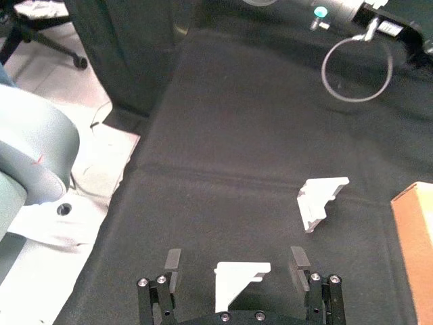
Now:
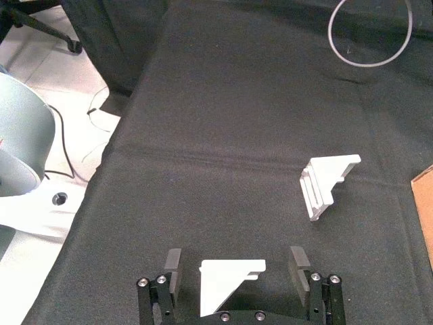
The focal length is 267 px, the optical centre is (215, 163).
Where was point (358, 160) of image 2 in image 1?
[347, 181]
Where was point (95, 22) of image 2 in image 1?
[104, 42]
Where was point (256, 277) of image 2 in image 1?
[260, 279]
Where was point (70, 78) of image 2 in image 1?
[75, 92]
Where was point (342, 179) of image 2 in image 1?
[333, 198]
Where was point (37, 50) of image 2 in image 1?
[43, 64]
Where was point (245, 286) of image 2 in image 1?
[251, 288]
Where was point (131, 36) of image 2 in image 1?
[137, 57]
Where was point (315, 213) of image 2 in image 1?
[310, 226]
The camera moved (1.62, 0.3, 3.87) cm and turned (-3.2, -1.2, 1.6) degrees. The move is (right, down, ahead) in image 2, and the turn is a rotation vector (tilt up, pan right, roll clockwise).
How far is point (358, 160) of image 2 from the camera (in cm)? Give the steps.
Same point in image 1: (347, 181)
Lens distortion: small
Corrected for the turn = (347, 181) rotated by (3.2, 1.2, -1.6) degrees = (354, 162)
Parallax in x = 354 - 358 = -4 px, too small to triangulate
Depth ~ 20.6 cm
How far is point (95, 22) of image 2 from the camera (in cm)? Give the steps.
Same point in image 1: (104, 42)
Lens distortion: small
Corrected for the turn = (104, 42) rotated by (3.2, 1.2, -1.6) degrees = (104, 28)
Parallax in x = 104 - 95 = 9 px, too small to triangulate
Depth ~ 91.7 cm
